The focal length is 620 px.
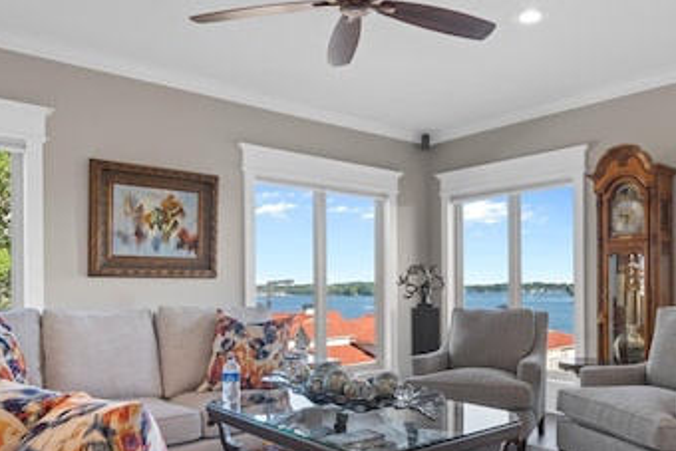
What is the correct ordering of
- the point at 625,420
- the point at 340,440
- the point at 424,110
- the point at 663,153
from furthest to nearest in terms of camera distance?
the point at 424,110 > the point at 663,153 > the point at 625,420 > the point at 340,440

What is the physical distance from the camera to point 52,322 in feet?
11.2

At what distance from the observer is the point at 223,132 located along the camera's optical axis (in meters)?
4.81

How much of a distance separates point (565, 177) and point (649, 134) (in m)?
0.74

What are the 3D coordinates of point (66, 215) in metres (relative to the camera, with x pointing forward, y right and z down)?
(4.16, -1.66, -0.04)

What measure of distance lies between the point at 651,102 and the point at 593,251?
3.75 feet

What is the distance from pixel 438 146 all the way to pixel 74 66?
3120 mm

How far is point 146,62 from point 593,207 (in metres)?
3.32

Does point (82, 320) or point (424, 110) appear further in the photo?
point (424, 110)

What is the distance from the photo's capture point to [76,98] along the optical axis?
13.9 ft

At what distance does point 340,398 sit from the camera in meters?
2.45

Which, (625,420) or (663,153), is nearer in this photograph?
(625,420)

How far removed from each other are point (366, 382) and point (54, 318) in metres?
1.84

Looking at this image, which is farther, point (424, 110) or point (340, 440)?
point (424, 110)

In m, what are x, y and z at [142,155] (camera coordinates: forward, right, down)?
(4.45, -1.28, -0.45)

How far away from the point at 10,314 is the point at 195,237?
145 centimetres

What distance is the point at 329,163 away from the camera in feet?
17.4

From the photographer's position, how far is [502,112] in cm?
519

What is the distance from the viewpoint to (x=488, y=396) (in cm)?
355

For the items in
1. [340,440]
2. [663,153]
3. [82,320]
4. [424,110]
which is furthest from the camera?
[424,110]

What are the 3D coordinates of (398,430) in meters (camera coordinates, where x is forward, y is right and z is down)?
(2.19, 0.23, 0.75)

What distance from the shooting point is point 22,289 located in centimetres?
398

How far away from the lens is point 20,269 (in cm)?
401
